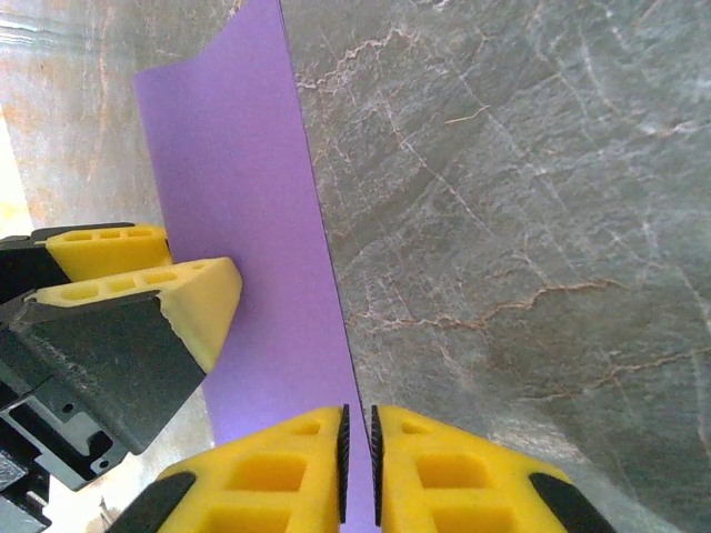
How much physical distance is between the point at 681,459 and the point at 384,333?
69mm

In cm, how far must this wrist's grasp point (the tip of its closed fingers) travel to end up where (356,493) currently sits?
6.9

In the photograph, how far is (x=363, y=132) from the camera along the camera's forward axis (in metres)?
0.113

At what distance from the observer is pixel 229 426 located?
0.215 m

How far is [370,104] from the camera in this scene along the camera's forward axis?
109 millimetres

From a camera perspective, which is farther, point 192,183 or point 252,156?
point 192,183

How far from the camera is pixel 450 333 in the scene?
0.105 m

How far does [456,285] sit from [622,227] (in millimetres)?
37

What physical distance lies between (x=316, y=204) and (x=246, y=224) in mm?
42

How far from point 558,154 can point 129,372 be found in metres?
0.133

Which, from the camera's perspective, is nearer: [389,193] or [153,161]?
[389,193]

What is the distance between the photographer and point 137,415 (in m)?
0.140

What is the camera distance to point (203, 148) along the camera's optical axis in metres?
0.174

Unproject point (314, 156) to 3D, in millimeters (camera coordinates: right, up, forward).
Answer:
(-13, 32, 128)

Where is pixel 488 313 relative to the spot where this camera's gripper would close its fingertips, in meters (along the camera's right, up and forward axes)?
(0.028, 0.024, 0.003)

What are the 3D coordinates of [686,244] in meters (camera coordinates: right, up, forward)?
(0.051, 0.003, 0.068)

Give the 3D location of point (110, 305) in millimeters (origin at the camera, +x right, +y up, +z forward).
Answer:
(-73, -13, 127)

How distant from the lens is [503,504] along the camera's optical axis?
5.8cm

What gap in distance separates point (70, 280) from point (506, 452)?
0.182 meters

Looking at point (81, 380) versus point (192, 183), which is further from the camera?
point (192, 183)

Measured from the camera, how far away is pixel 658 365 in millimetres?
74

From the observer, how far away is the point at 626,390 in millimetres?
78

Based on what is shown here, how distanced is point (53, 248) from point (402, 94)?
15.4 cm

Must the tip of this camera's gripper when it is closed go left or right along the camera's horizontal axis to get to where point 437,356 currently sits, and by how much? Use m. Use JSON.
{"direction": "right", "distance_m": 0.019}

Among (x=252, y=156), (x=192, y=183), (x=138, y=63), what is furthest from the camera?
(x=138, y=63)

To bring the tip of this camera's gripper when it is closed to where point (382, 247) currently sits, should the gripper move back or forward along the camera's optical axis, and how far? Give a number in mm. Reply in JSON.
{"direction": "forward", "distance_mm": 22}

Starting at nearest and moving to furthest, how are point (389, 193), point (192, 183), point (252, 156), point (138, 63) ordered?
point (389, 193)
point (252, 156)
point (192, 183)
point (138, 63)
